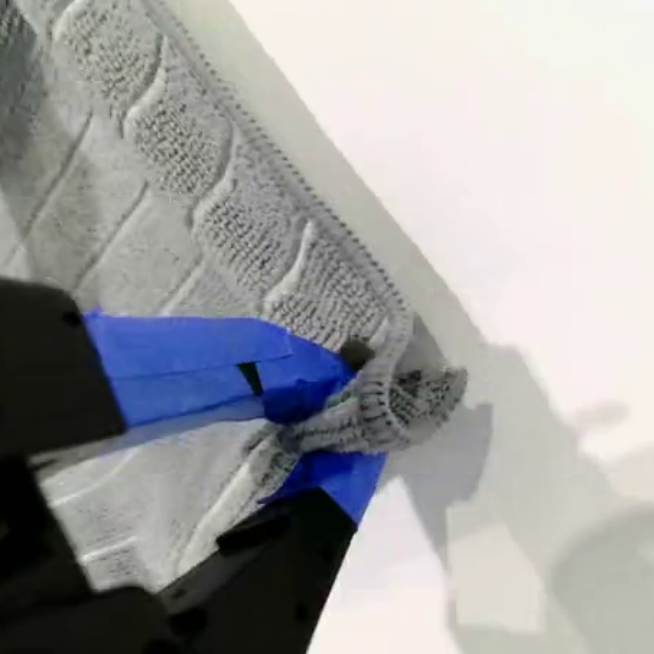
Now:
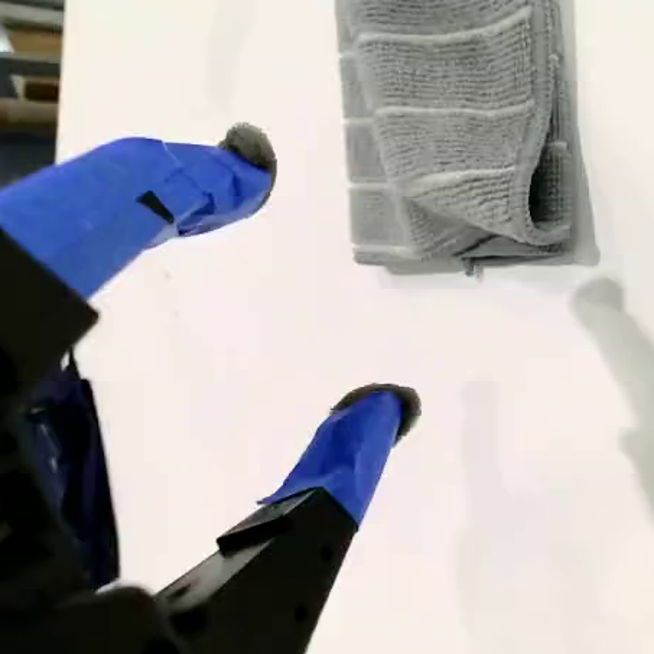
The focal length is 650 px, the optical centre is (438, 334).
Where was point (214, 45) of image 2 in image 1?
out of view
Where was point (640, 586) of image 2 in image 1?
out of view
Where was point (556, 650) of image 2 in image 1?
out of view
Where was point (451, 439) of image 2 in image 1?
out of view
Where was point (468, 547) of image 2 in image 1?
out of view
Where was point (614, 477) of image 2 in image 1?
out of view
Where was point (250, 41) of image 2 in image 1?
out of view
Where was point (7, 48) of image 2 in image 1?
out of view
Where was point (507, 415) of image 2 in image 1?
out of view
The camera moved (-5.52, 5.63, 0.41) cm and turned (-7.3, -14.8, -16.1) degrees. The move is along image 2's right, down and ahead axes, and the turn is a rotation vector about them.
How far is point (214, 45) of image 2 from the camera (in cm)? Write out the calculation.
Same point in image 1: out of view, so can't triangulate
Depth ≈ 35.8 cm
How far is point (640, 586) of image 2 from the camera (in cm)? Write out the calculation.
Same point in image 1: out of view, so can't triangulate
Depth ≈ 22.0 cm
